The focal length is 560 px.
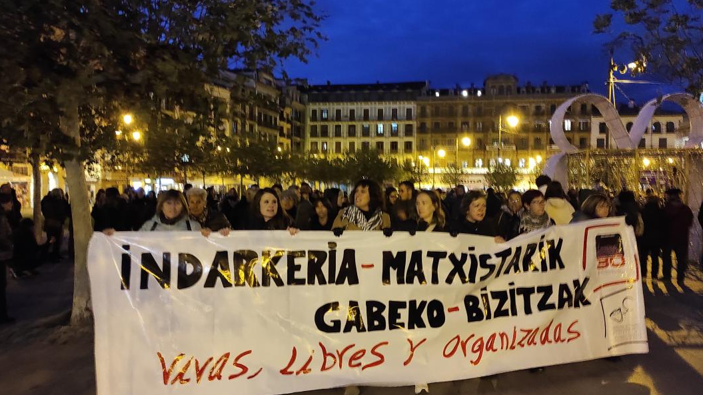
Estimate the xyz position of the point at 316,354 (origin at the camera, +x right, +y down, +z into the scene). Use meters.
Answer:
(-0.28, 1.23, 4.37)

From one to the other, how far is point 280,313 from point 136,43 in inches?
137

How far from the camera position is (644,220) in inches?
374

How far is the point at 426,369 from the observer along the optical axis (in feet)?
15.0

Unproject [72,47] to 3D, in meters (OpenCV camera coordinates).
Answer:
(-2.97, -1.59, 5.90)

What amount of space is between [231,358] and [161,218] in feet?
5.36

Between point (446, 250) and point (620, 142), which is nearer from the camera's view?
point (446, 250)

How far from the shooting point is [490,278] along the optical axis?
15.9ft

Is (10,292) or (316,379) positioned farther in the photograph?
(10,292)

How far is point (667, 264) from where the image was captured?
31.5ft

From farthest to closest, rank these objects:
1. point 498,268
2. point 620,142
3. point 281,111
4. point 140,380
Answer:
point 620,142, point 281,111, point 498,268, point 140,380

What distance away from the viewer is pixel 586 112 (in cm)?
7759

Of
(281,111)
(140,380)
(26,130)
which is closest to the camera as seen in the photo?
(140,380)

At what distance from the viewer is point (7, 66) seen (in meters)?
5.51

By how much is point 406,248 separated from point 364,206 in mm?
1446

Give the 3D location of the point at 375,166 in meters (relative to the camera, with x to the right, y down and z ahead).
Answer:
(1.98, -2.58, 45.98)

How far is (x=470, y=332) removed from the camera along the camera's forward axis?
184 inches

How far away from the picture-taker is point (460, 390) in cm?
473

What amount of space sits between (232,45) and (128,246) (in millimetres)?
2985

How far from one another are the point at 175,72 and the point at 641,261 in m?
8.49

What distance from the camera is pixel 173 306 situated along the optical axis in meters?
4.27

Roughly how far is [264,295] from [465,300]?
5.55ft
